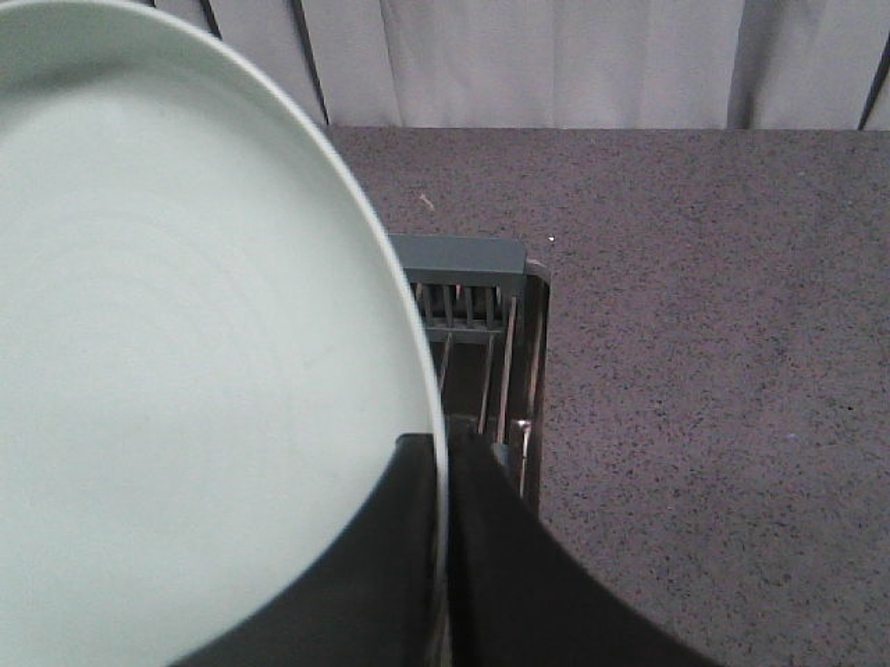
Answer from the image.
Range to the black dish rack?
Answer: around 0.529 metres
